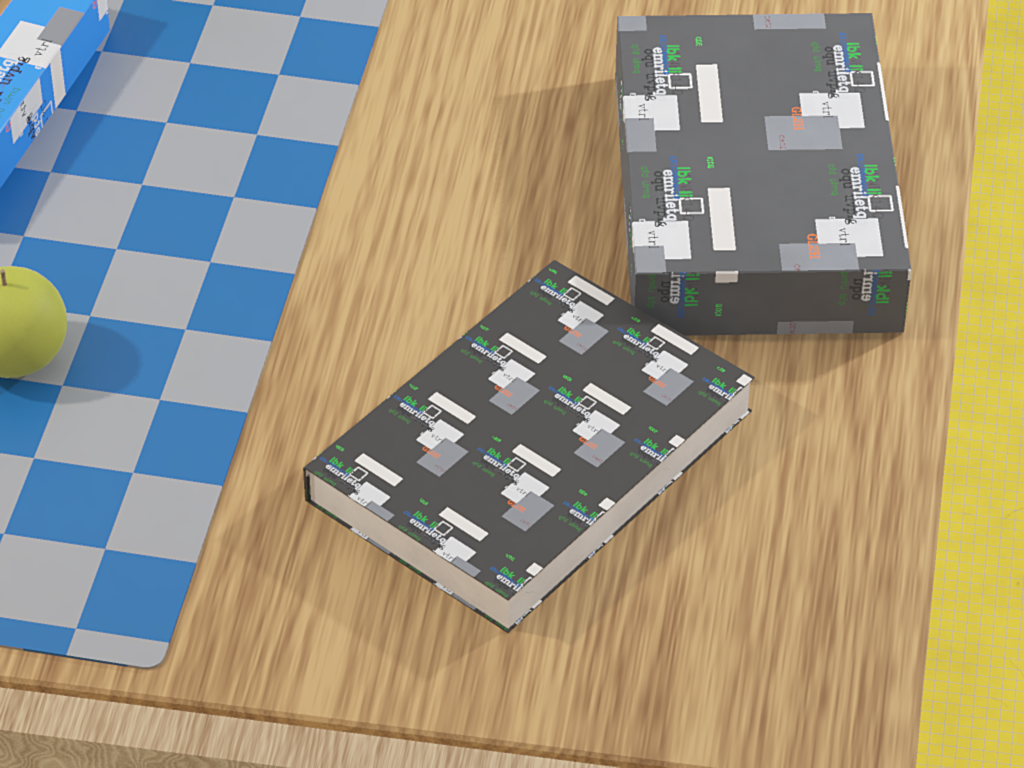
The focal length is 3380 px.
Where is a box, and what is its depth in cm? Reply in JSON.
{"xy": [760, 175], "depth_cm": 186.0}
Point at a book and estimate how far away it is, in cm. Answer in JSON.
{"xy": [528, 443], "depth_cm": 174.9}
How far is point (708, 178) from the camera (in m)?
1.858
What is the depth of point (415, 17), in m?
2.026
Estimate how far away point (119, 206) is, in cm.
190.8
